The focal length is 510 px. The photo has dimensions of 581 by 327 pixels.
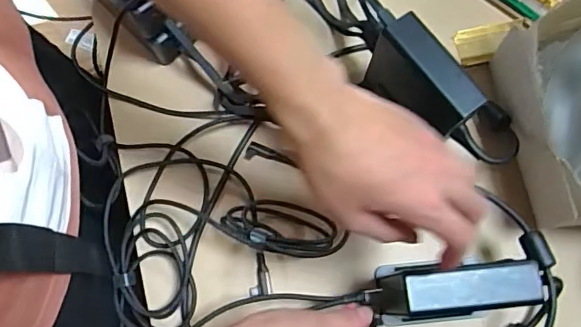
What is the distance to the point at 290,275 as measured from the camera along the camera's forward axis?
504mm

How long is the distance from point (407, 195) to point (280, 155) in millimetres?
246

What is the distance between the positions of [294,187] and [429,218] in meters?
0.241

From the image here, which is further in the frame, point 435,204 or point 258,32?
point 435,204

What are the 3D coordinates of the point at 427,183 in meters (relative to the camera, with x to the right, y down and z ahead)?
(0.083, 0.012, 0.307)

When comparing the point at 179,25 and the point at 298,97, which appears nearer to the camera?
the point at 298,97

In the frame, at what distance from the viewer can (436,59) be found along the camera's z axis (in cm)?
44.1

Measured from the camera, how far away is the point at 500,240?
510mm

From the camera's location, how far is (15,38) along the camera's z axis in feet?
1.427

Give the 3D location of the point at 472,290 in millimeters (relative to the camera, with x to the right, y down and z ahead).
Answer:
(139, 97, 388)

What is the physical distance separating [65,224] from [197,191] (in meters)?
0.147

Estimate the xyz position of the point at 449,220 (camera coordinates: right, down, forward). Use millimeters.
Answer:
(98, 35, 313)

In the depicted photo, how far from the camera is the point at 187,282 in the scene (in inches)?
18.73

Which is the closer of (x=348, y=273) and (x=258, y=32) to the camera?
(x=258, y=32)

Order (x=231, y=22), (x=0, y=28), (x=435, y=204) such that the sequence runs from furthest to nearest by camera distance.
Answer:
(x=0, y=28) > (x=435, y=204) > (x=231, y=22)

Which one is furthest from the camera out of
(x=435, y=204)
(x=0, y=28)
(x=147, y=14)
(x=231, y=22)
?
(x=147, y=14)

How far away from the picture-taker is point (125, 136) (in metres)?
0.534

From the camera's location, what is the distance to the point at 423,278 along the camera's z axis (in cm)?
39.2

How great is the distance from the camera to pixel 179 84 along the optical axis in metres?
0.550

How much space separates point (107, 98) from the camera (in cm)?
54.3

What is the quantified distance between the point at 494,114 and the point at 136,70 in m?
0.380

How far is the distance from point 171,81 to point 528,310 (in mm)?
430

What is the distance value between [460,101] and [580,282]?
0.235 m
